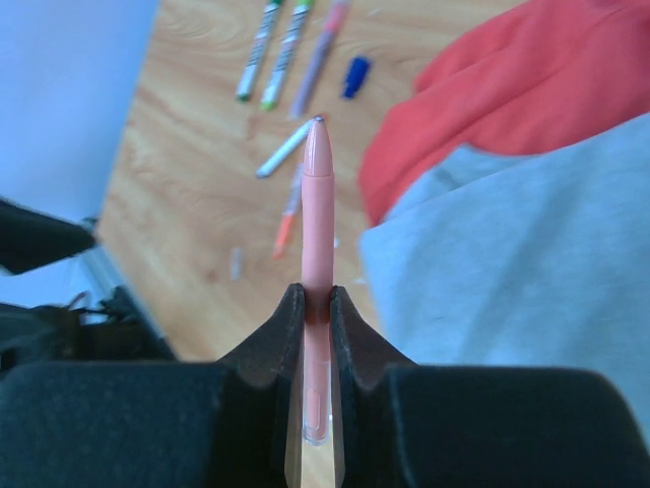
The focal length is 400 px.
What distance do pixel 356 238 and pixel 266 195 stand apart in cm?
11.9

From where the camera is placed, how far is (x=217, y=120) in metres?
0.46

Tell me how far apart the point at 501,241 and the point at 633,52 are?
105 mm

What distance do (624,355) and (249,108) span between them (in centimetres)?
37.7

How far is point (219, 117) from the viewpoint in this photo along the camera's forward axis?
17.90 inches

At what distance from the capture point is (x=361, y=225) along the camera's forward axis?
0.31m

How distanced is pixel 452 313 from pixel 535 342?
0.145 ft

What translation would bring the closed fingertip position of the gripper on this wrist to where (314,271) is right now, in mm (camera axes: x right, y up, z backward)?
(4, 9, 14)

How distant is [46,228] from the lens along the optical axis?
225 mm

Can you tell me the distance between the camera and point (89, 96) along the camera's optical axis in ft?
2.06

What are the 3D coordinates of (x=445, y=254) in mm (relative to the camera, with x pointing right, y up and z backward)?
(71, -7, -226)

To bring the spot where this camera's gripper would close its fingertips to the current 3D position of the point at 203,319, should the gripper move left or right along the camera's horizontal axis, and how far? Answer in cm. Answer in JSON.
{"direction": "left", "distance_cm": 12.7}

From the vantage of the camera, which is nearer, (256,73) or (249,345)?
(249,345)

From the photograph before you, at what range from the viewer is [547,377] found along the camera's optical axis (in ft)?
0.11

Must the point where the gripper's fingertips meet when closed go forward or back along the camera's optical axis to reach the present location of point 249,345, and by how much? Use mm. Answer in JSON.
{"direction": "back", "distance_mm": 60}

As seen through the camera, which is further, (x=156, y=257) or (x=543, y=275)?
(x=156, y=257)

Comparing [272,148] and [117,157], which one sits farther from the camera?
[117,157]

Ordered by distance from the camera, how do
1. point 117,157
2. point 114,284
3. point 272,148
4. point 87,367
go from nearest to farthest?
point 87,367 → point 272,148 → point 114,284 → point 117,157

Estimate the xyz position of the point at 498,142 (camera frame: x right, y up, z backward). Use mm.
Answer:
(99, 55, -221)

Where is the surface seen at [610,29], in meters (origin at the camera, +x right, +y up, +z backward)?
(0.139, 0.102, -0.188)

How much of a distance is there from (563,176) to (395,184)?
102 mm

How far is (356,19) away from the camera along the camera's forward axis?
0.33 meters

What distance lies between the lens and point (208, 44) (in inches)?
19.06

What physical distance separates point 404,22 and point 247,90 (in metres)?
0.18

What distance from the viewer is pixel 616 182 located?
174 mm

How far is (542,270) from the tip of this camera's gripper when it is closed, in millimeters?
122

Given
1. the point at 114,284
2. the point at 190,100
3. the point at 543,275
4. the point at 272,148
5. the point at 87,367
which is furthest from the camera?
the point at 114,284
